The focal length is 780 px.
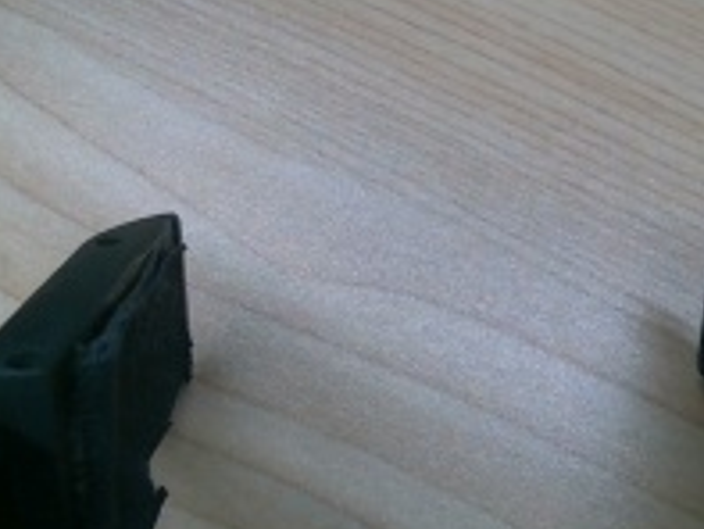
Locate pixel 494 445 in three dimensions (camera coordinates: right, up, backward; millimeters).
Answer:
(19, -23, -102)

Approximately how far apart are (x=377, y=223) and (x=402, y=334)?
1.8 centimetres

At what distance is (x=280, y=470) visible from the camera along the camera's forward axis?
0.101 m

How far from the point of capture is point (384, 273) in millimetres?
113

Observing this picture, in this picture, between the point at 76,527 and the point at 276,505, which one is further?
the point at 276,505

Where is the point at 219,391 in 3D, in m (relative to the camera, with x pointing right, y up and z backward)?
(-0.017, -0.017, -0.106)

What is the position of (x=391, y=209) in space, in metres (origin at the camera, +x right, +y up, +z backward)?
(0.006, 0.008, -0.117)

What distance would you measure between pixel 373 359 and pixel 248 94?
0.050 metres

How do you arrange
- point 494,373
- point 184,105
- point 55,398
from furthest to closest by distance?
point 184,105, point 494,373, point 55,398

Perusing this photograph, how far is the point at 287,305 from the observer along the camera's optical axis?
111mm

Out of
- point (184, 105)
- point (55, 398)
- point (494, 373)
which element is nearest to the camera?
point (55, 398)

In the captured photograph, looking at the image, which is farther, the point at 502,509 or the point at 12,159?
the point at 12,159

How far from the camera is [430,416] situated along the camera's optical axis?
104 millimetres

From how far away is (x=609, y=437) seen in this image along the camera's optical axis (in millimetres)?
102

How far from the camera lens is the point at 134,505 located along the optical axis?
74 mm

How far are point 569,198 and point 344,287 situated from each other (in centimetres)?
3.7

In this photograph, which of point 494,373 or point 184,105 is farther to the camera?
point 184,105

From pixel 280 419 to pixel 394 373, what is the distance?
1.6cm

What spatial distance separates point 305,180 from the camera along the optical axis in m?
0.120

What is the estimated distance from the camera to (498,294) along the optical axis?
0.363 ft

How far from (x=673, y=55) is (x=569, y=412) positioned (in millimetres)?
66

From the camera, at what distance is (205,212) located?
4.63 inches

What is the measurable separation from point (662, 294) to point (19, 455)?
0.085 metres
